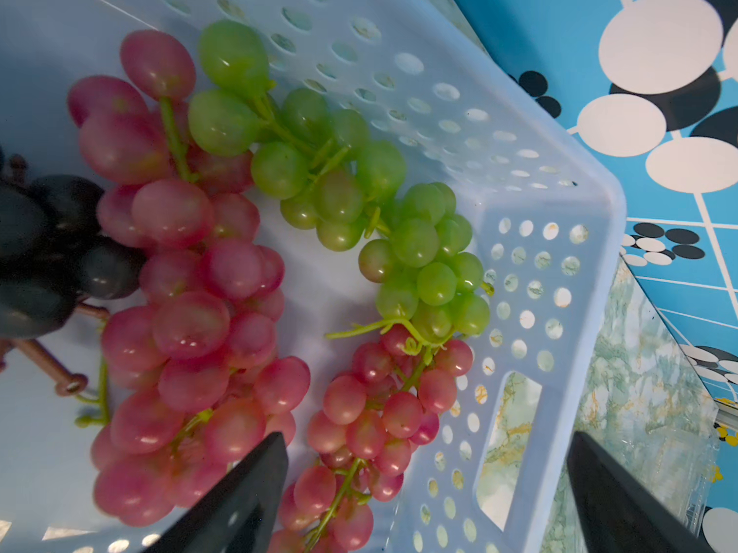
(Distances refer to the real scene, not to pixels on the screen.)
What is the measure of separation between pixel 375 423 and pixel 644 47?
0.765ft

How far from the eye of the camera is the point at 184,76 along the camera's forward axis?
0.108 m

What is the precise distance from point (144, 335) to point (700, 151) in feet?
1.009

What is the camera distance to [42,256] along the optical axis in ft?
0.337

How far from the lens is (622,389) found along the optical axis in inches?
13.38

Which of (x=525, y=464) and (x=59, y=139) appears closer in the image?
(x=59, y=139)

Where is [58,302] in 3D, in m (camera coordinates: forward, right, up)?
(0.103, -0.081, -0.006)

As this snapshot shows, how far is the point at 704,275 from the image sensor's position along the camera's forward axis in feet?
0.931

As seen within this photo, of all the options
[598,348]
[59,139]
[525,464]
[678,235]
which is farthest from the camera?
[598,348]

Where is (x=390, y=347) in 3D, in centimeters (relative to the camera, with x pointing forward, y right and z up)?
(15.9, 1.2, -3.2)

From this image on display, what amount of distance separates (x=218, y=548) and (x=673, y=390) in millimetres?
592

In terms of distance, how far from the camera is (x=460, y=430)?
0.184 meters

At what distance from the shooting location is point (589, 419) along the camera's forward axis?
314 millimetres

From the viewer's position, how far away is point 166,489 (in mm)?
124

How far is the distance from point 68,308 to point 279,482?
0.243ft

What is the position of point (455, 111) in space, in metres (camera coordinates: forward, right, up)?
(0.115, 0.032, 0.057)

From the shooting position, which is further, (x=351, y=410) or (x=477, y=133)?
(x=351, y=410)

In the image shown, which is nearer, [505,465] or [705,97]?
[705,97]

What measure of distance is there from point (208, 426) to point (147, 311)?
42 mm

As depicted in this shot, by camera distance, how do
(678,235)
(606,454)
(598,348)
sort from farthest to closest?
(598,348)
(678,235)
(606,454)

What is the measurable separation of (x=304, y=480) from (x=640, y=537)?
136 millimetres

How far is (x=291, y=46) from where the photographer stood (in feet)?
0.373

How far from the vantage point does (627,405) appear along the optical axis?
1.153 ft
